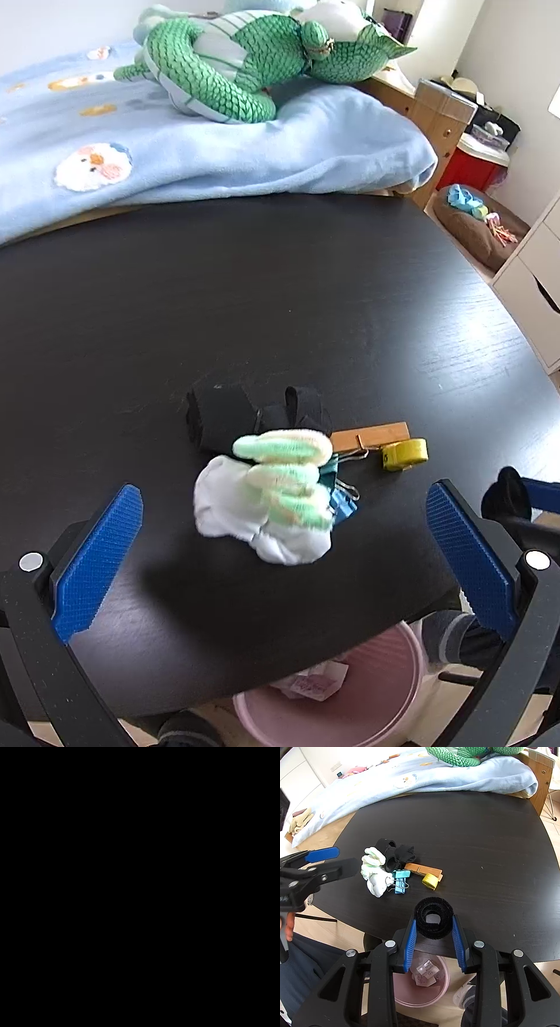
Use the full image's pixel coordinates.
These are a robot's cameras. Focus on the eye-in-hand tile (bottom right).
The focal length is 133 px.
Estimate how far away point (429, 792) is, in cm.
32.4
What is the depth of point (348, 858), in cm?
27.3
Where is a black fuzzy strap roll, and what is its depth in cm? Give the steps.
Pixel: (435, 905)
Opposite edges: (431, 939), (435, 897)
Span in the image = sqrt((435 - 431)**2 + (939 - 897)**2) = 42 px
True span ~ 3.8 cm
Distance from the camera = focal length * true span / span in the image = 133 * 3.8 / 42 = 12.0 cm
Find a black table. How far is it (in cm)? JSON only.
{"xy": [477, 844], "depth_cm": 20.8}
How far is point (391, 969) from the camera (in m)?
0.062
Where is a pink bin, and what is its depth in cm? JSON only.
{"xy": [421, 990], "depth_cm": 36.1}
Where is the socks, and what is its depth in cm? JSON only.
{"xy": [373, 872], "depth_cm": 17.6}
